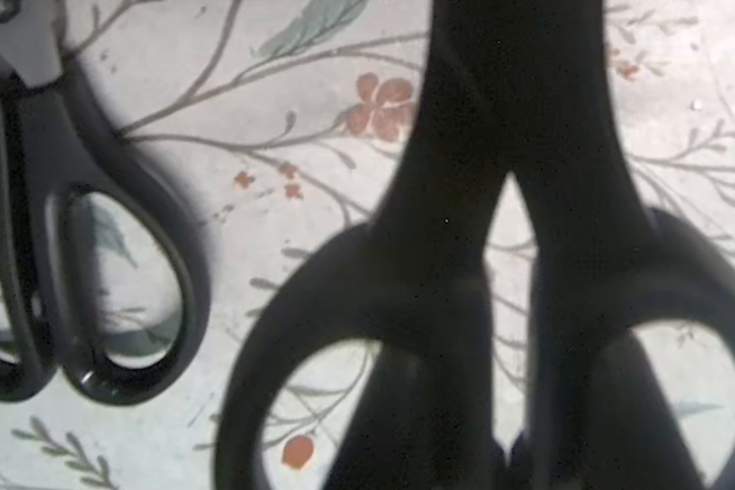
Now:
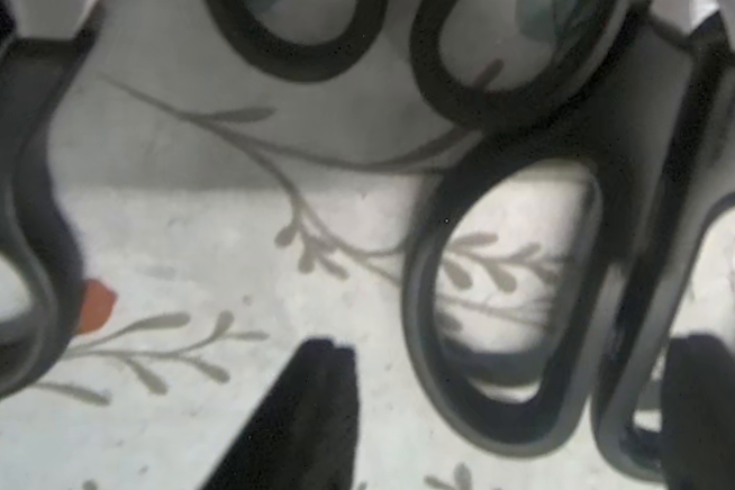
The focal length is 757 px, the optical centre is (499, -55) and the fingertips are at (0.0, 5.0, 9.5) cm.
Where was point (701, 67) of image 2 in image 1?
[4, 104]
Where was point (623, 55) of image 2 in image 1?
out of view
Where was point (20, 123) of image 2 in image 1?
out of view
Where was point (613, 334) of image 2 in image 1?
[27, 303]
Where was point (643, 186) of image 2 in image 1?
[0, 194]
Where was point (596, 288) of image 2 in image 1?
[8, 273]
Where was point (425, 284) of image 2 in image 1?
out of view
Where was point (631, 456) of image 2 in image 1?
[112, 389]
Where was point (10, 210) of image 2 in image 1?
out of view
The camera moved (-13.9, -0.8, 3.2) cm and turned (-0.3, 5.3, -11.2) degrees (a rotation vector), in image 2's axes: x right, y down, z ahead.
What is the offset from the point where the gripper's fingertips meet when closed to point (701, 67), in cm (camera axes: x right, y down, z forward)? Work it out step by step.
Same point in image 1: (4, 104)
Lens distortion: small
With the camera's turn undone = (4, 104) rotated by (0.3, -5.3, 11.2) degrees = (-125, -2)
Shift in x = -125 − 701 = -826 px
Pixels from centre = -125 − 499 = -624 px
Depth = (focal length × move right − pixels from centre × move ahead) ÷ shift = (757 × (-13.9) − (-624) × 3.2) ÷ (-826) = (-10522.3 − (-1996.8)) ÷ (-826) = -8525.5 ÷ (-826) = 10.3 cm
Right of the camera = (x − centre x) × depth ÷ focal length = (701 − 499) × 10.3 ÷ 757 = 2.7 cm
Down from the camera = (y − centre y) × depth ÷ focal length = (67 − (-55)) × 10.3 ÷ 757 = 1.7 cm
From the fingertips = (right, down, depth) − fingertips = (2.7, 1.7, 10.3) − (0.0, 5.0, 9.5) = (2.7, -3.3, 0.8) cm
Would closing now pinch that exact spot? no
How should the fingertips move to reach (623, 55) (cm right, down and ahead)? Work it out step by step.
Same point in image 1: out of view, so can't triangulate
Depth ≈ 10.4 cm
Right of the camera = (x − centre x) × depth ÷ focal length = (623 − 499) × 10.4 ÷ 757 = 1.7 cm
Down from the camera = (y − centre y) × depth ÷ focal length = (55 − (-55)) × 10.4 ÷ 757 = 1.5 cm
From the fingertips = (right, down, depth) − fingertips = (1.7, 1.5, 10.4) − (0.0, 5.0, 9.5) = (1.7, -3.5, 0.9) cm
Would closing now pinch that exact spot? no
